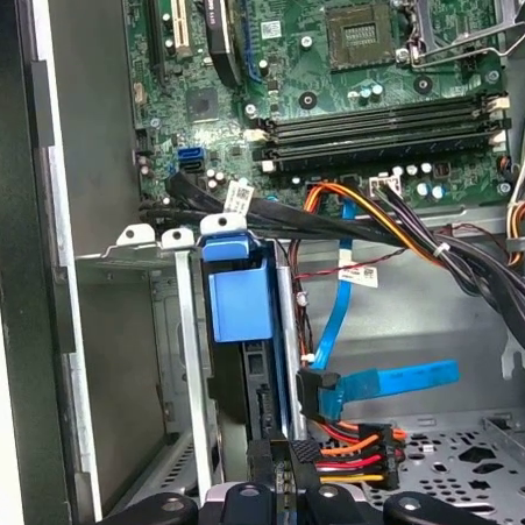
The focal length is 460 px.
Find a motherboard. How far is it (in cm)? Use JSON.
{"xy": [289, 96], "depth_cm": 30.8}
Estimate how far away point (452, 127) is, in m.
0.293
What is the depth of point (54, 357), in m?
0.165
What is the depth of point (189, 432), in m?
0.318
